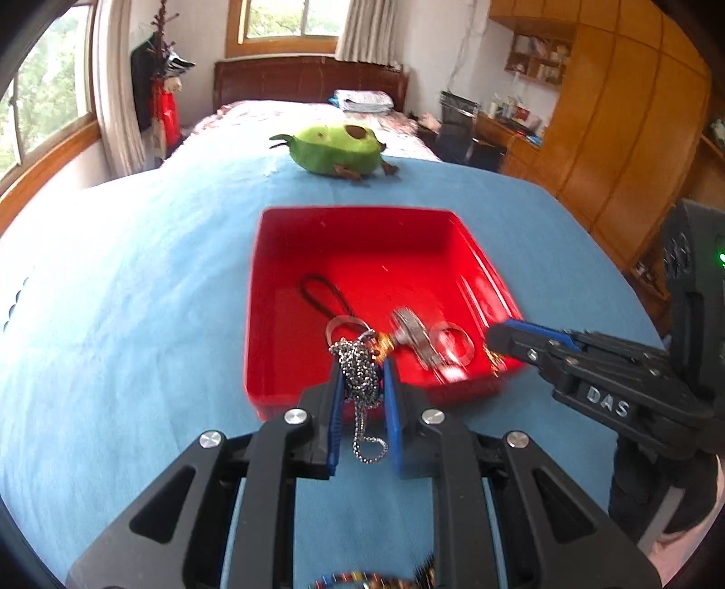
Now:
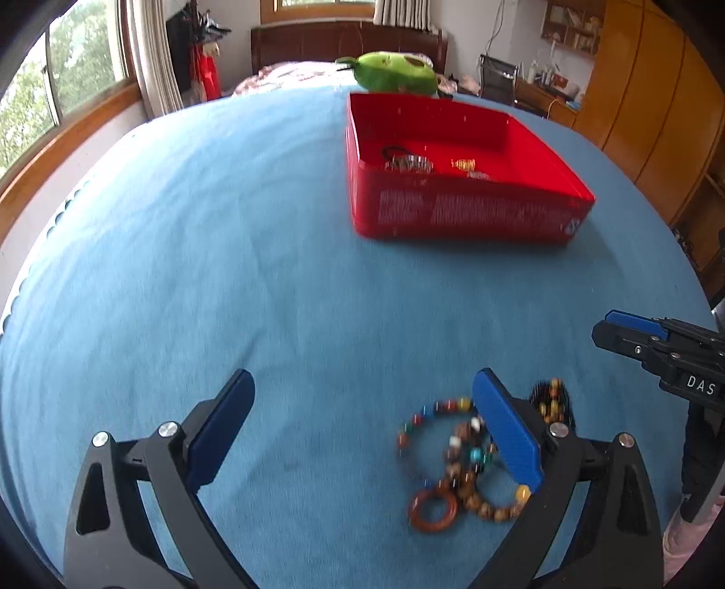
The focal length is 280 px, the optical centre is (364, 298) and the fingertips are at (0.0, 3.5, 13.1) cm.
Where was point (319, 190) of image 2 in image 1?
[229, 353]
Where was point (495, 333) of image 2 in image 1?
[393, 517]
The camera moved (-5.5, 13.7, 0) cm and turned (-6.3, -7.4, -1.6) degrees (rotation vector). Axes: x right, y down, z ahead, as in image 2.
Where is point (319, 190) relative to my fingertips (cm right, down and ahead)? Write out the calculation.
In image 1: (229, 353)
Lens distortion: too large to triangulate
Depth by eye ≈ 27.2 cm
Right of the camera ≈ -4.6 cm
Down from the camera ≈ -11.2 cm
From the fingertips = (right, down, depth) - fingertips = (-4.6, -11.2, 27.2) - (0.0, 3.5, 13.1) = (-4.6, -14.7, 14.1) cm
Between the fingers? no
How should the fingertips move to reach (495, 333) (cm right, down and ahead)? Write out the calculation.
In image 1: (393, 517)
Lens distortion: too large to triangulate
Depth by eye ≈ 19.3 cm
Right of the camera ≈ 9.9 cm
Down from the camera ≈ 2.6 cm
From the fingertips = (right, down, depth) - fingertips = (9.9, 2.6, 19.3) - (0.0, 3.5, 13.1) = (9.9, -0.9, 6.2) cm
Between the fingers? no
